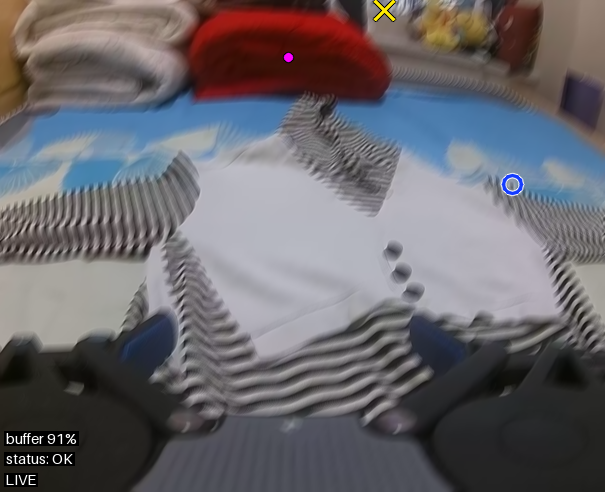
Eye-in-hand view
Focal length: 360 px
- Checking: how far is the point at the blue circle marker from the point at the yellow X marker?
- 79.3in
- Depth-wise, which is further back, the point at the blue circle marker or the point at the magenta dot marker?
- the point at the magenta dot marker
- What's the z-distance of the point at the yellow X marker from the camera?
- 79.2in
